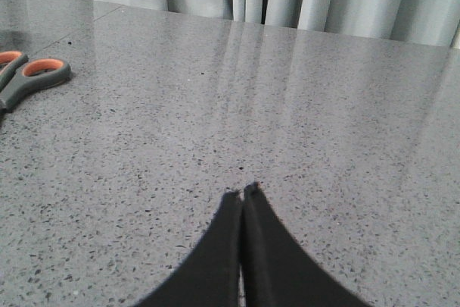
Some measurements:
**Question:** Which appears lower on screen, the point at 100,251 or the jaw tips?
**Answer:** the point at 100,251

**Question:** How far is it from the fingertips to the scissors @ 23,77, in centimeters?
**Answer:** 29.1

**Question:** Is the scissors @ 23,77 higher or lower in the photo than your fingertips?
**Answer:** higher

